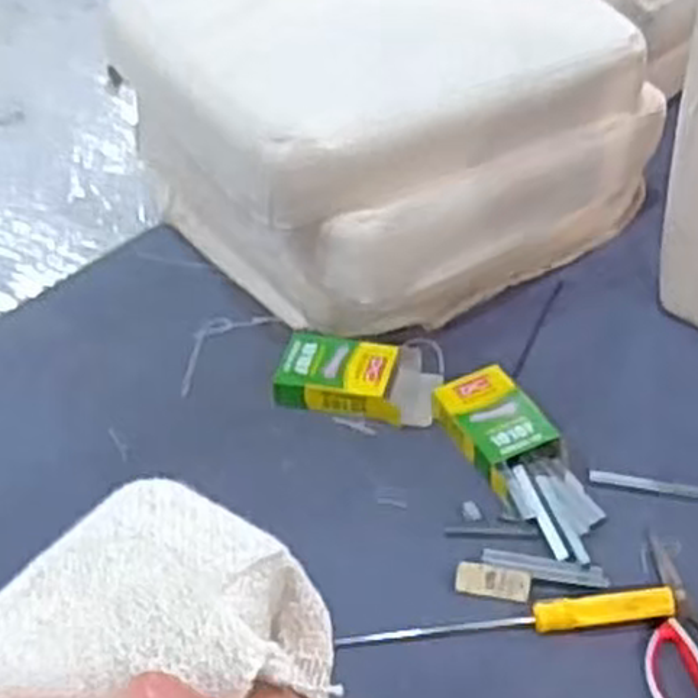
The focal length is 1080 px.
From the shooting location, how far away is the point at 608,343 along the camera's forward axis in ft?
3.62

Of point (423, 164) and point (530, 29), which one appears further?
point (530, 29)

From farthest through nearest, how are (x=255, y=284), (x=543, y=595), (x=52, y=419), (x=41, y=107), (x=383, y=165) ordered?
(x=41, y=107), (x=255, y=284), (x=52, y=419), (x=383, y=165), (x=543, y=595)

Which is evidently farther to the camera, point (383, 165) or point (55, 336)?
point (55, 336)

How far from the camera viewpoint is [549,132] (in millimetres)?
1063

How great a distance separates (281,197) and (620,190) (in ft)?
1.43

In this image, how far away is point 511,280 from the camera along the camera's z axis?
3.835ft

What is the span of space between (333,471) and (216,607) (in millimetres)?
641

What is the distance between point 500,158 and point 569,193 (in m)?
0.15

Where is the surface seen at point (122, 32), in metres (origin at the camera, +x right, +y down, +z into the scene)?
(-0.238, -0.333, 1.185)

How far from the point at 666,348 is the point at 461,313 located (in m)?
0.21

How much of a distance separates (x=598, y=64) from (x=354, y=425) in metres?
0.43

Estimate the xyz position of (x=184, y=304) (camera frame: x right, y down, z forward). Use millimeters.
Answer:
(-176, -47, 1187)

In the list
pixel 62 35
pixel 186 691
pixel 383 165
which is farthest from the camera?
pixel 62 35

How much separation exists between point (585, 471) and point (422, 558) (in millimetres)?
174

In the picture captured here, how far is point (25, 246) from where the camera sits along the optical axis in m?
1.51

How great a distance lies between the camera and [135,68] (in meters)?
1.18

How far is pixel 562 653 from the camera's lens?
822mm

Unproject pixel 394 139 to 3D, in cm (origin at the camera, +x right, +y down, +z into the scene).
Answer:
(4.1, -18.3, 96.3)

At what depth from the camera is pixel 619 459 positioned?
97.8cm

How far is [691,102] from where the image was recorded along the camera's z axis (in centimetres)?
98.8

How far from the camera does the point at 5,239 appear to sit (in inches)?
59.84

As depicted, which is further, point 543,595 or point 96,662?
point 543,595
